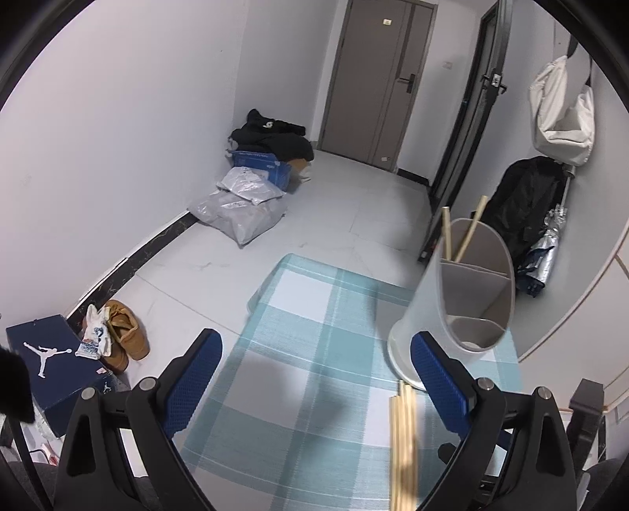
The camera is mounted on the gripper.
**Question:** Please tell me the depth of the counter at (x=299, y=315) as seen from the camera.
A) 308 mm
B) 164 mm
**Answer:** A

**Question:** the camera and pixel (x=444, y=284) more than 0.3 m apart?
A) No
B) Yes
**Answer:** A

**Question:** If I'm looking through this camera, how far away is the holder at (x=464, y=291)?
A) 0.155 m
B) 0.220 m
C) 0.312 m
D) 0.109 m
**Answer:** B

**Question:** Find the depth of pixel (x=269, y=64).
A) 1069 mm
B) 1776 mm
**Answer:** A

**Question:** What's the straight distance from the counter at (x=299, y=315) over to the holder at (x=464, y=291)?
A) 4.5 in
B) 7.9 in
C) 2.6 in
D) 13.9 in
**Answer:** B

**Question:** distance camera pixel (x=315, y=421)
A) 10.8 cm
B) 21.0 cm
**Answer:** B

